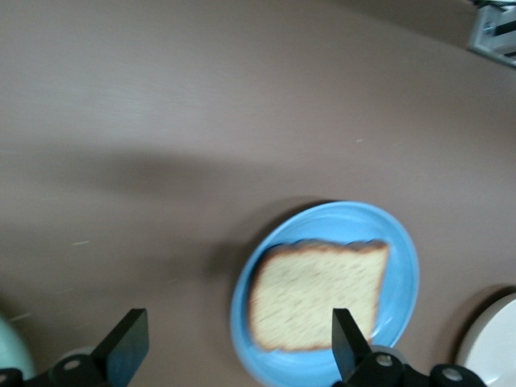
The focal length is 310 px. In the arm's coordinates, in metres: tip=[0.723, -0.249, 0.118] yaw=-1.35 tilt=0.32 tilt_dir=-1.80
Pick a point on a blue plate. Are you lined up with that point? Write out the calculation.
Blue plate: pixel (341, 222)
Where the gripper would land: (209, 237)
Error right in the image ≈ 0.129 m
Error up in the image ≈ 0.002 m
Image right, in the arm's axes = (cos(yaw), sin(yaw)) = (cos(-1.35), sin(-1.35)) = (0.219, -0.976)
Image up, in the arm's axes = (-sin(yaw), cos(yaw)) = (0.976, 0.219)
Move = error right * image right + error up * image up = 0.129 * (0.219, -0.976) + 0.002 * (0.976, 0.219) = (0.030, -0.125) m
New position = tip + move = (0.723, -0.249) + (0.030, -0.125) = (0.753, -0.374) m
Distance to move = sqrt(0.030^2 + (-0.125)^2) = 0.129 m
Lined up (within 0.02 m)? 0.129 >= 0.02, so no
